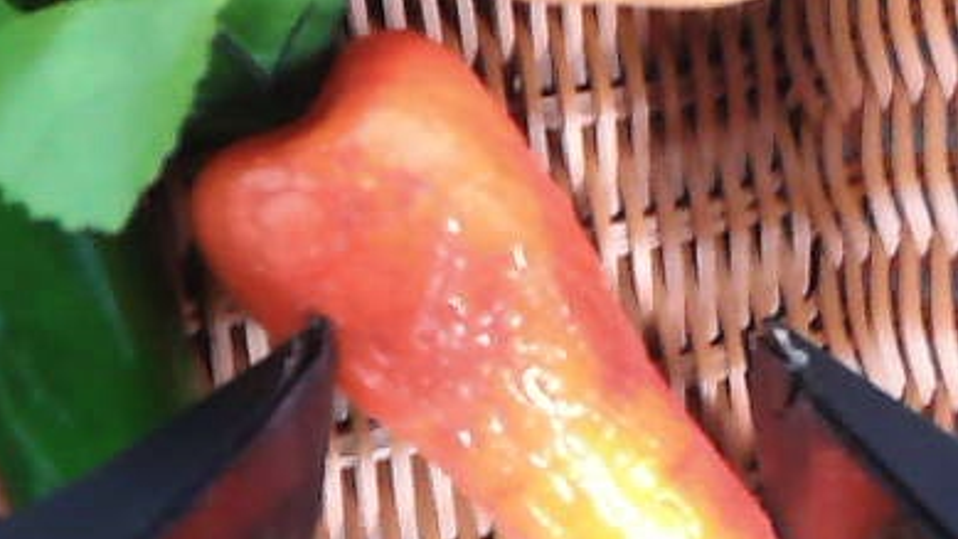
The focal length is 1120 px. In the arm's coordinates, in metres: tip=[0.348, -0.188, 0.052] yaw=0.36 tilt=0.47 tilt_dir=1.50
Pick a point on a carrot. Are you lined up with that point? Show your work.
Carrot: pixel (506, 358)
Spot straight below the gripper: (497, 330)
Error right in the image ≈ -0.006 m
Error up in the image ≈ 0.002 m
Image right, in the arm's axes = (cos(yaw), sin(yaw)) = (cos(0.36), sin(0.36)) = (0.936, 0.352)
Image up, in the arm's axes = (-sin(yaw), cos(yaw)) = (-0.352, 0.936)
Move = error right · image right + error up · image up = -0.006 · (0.936, 0.352) + 0.002 · (-0.352, 0.936) = (-0.006, 0.000) m
New position = tip + move = (0.348, -0.188) + (-0.006, 0.000) = (0.342, -0.188) m
Length of the move = √((-0.006)² + 0.000²) = 0.006 m
Lined up (within 0.02 m)? 0.006 < 0.02, so yes
